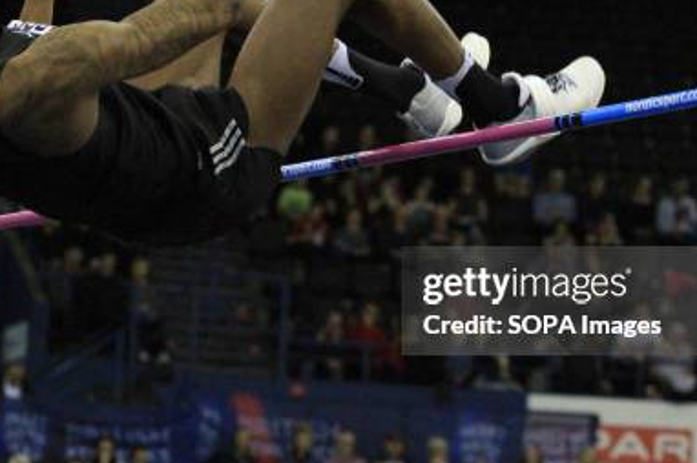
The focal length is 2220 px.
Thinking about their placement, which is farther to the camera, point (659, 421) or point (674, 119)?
point (674, 119)

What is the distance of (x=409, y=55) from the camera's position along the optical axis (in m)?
5.48

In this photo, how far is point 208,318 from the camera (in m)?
17.2

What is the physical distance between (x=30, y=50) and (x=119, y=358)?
34.2 ft

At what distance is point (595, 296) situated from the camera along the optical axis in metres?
6.48

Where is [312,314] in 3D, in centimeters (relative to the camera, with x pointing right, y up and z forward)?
(-26, -61, 1649)

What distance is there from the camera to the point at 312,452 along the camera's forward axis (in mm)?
14241

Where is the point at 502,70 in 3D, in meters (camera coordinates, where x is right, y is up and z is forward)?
(1.37, 1.43, 19.74)

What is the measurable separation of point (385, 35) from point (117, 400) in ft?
31.9

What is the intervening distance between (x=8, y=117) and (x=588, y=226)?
13.3 meters

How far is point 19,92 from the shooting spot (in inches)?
178

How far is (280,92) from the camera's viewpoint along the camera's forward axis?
502cm

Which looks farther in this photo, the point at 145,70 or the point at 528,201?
the point at 528,201

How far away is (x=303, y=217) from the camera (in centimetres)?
1691

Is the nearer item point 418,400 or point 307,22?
point 307,22

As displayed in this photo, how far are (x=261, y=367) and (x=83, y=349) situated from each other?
6.23 ft

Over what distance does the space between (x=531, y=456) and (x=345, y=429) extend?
4.06 feet

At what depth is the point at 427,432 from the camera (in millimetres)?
14622

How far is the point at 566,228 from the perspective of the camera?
17.1 meters

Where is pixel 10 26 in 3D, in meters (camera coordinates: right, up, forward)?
(-0.77, 0.47, 5.06)

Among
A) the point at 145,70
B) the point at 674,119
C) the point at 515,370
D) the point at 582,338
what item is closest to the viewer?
the point at 145,70

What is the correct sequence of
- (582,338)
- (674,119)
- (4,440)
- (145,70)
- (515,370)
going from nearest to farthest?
(145,70) < (582,338) < (4,440) < (515,370) < (674,119)

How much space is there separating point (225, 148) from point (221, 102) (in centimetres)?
12
